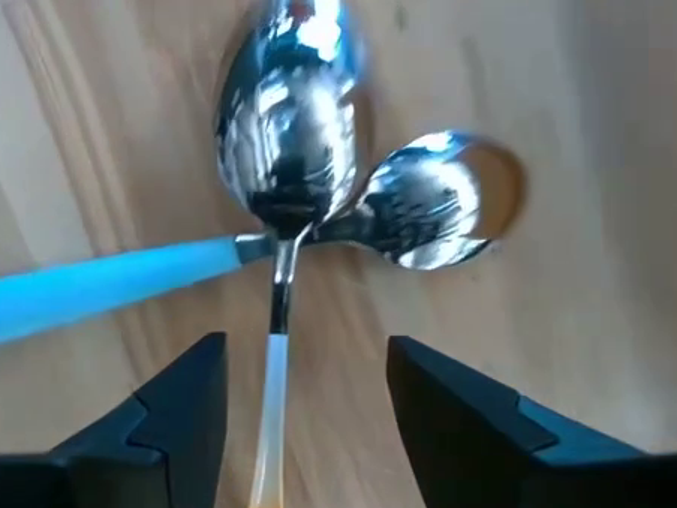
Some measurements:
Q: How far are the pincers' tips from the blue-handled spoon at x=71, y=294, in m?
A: 0.060 m
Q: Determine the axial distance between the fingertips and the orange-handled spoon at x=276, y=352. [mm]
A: 6 mm
